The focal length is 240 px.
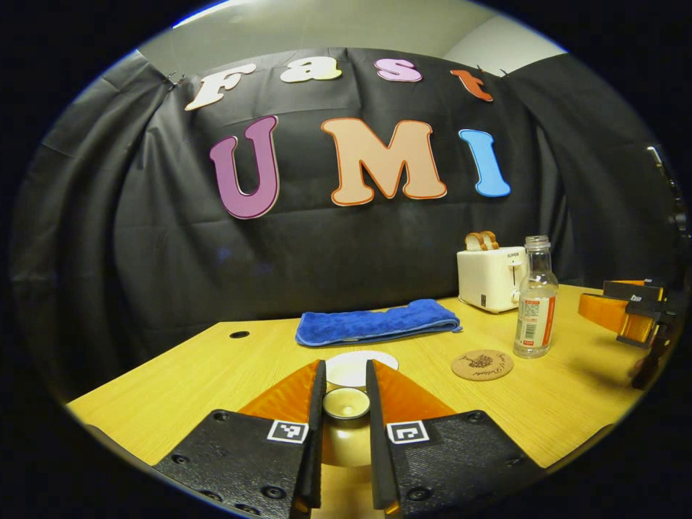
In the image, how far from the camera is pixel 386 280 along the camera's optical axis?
0.639 metres

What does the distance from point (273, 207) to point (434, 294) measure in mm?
548

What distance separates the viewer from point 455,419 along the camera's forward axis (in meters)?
0.064

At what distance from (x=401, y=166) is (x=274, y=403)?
2.193 feet

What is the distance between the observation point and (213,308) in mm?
626

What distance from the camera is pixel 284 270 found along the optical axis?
630mm

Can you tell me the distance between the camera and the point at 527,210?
0.610 m

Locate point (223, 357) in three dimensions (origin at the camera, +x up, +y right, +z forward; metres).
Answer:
(-0.218, -0.242, 0.369)

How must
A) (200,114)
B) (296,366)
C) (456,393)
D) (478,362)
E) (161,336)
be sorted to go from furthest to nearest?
(200,114) → (161,336) → (296,366) → (478,362) → (456,393)

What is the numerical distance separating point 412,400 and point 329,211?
1.880 feet

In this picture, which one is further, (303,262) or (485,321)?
(303,262)

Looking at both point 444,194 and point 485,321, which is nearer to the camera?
point 485,321

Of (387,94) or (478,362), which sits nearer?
(478,362)

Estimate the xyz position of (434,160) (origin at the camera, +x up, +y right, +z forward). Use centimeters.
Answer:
(34.4, 26.7, 60.5)

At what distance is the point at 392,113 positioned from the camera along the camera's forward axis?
23.33 inches

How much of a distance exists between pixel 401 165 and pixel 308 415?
0.671 meters

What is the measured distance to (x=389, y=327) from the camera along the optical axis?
39.8 cm

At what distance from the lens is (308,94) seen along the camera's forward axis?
1.910 ft

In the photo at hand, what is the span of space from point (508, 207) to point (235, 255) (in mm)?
885

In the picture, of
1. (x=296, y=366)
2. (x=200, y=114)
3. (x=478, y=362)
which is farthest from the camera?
(x=200, y=114)

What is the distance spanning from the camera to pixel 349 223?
2.031 ft

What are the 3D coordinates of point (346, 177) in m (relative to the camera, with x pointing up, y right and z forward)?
(0.256, 0.001, 0.598)

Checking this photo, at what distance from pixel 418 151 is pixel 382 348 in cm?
61.0
